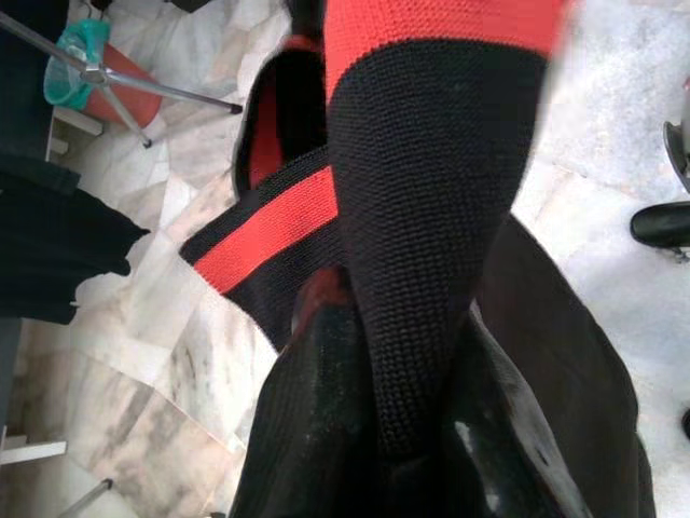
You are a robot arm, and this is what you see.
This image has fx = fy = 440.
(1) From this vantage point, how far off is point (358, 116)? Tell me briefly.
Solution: About 0.063 m.
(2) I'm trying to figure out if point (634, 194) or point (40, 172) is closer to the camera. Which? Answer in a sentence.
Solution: It looks like point (634, 194) is nearer.
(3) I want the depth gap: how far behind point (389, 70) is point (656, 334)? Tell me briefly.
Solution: Approximately 0.590 m.
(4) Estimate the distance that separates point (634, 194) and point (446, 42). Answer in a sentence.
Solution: It comes to 0.790 m.
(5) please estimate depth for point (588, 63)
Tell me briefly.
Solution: Looks like 0.776 m.
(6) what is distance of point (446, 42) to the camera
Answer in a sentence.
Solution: Its depth is about 0.061 m.
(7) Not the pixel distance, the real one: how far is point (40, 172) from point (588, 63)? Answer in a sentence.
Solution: It's about 1.049 m.
